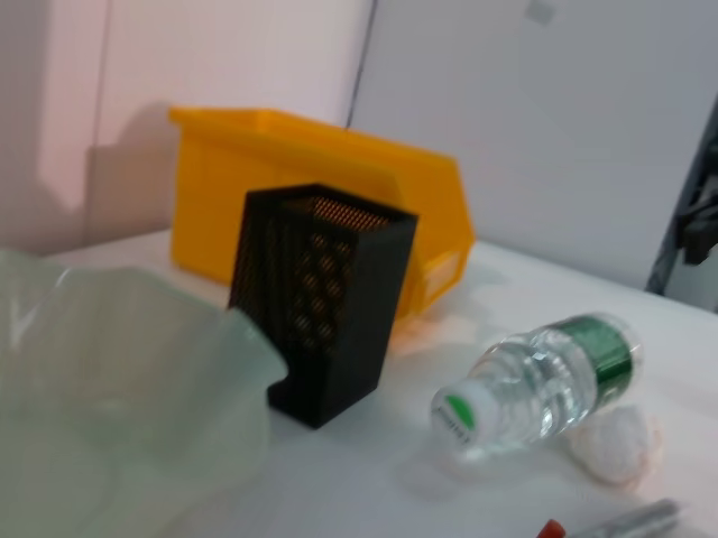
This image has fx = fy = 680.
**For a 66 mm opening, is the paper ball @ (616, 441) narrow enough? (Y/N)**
Y

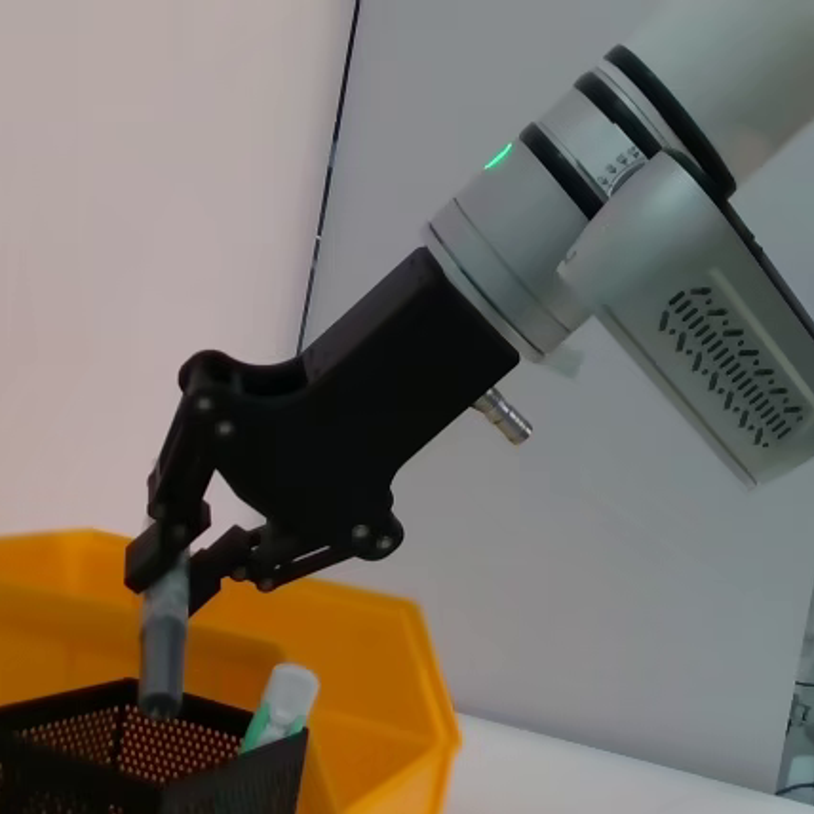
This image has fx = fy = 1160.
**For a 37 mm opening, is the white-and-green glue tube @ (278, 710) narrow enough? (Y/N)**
Y

